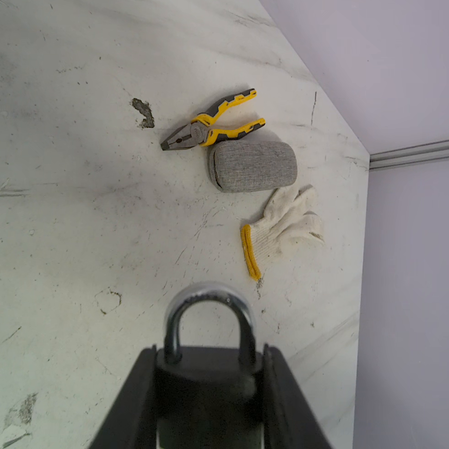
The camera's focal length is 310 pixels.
Would the lens need a shorter focus distance for the black padlock at (208,381) than for the pliers at (193,134)?
yes

Suppose a haze effect is added that grows stronger toward the top of the picture; which of the pliers at (193,134) or the black padlock at (208,381) looks hazier?
the pliers

